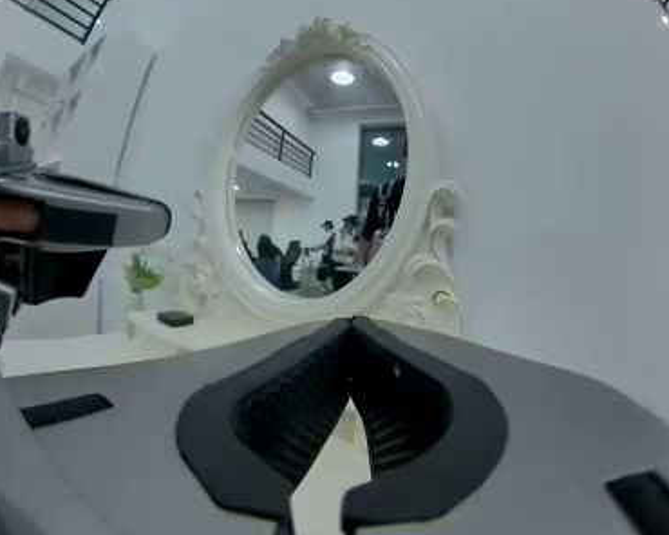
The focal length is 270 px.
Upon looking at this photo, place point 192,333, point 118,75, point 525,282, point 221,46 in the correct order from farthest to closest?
point 118,75
point 221,46
point 192,333
point 525,282

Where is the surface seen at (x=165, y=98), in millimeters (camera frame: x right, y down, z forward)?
(-663, -598, 809)

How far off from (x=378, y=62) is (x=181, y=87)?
74.0 cm

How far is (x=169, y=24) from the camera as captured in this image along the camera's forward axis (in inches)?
33.77

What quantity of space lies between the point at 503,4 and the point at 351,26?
1.173 ft

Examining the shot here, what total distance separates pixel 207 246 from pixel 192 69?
26.04 inches

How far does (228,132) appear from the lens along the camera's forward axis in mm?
606

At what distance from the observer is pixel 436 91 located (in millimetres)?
414

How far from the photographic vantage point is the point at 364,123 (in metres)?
0.502

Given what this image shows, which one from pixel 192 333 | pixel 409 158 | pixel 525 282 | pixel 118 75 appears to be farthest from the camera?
pixel 118 75

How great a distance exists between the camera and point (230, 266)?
1.975 ft

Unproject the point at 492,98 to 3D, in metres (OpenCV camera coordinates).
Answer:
(0.289, -0.288, 0.379)

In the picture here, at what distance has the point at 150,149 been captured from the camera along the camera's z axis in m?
0.829

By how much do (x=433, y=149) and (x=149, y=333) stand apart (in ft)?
2.222

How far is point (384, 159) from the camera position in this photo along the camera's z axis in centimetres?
49.1

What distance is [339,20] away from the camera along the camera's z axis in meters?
0.481

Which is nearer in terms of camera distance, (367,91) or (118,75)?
(367,91)

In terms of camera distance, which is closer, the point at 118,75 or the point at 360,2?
the point at 360,2

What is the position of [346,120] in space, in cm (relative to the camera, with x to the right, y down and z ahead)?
(2.4, -31.0, 51.9)

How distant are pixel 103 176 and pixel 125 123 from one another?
24.9 centimetres

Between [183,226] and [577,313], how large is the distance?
87.4cm

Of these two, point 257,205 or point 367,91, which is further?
point 257,205

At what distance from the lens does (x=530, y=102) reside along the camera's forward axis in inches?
13.97
